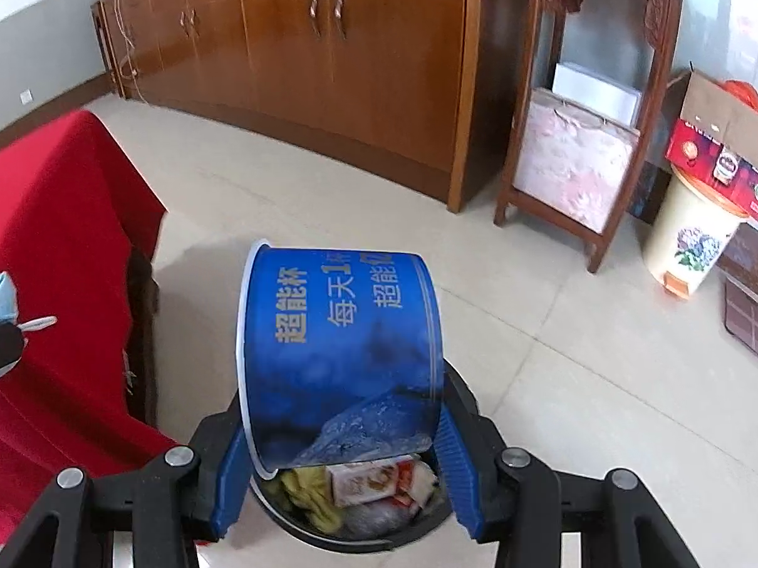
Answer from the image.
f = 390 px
<question>I want to know how far the blue paper cup @ (339, 333) is from the camera. In cm, please. Format: JSON</question>
<answer>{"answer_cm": 9.7}</answer>
<question>Set the gripper width for the blue paper cup @ (339, 333): how wide is it (cm)? Format: JSON</question>
<answer>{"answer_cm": 5.3}</answer>
